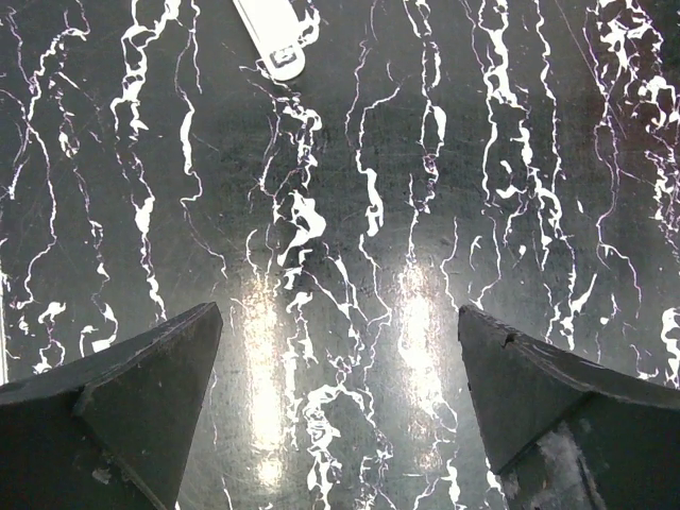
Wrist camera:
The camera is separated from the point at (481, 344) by 0.12 m.
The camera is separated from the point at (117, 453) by 0.08 m.
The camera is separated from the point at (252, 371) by 0.32 m.
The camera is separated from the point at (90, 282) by 0.32 m.
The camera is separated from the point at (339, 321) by 0.33 m.
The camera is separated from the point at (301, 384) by 0.33 m.
